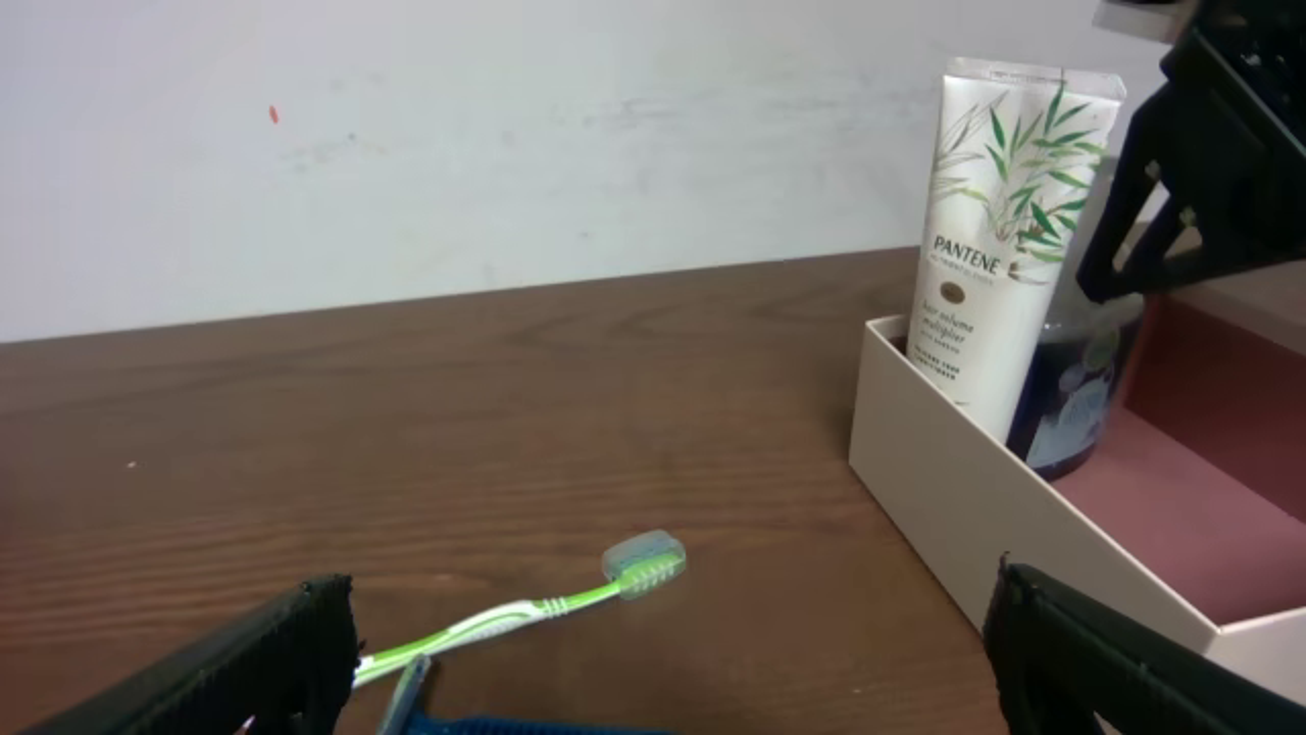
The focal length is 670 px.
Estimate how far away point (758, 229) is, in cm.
62.3
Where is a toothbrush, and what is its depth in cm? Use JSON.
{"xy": [645, 560], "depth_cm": 31.8}
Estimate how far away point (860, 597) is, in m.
0.305
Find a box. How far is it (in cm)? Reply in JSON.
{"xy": [1153, 531], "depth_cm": 32.6}
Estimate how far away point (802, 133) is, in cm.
58.2
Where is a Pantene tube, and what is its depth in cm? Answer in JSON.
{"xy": [1027, 115], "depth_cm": 23.9}
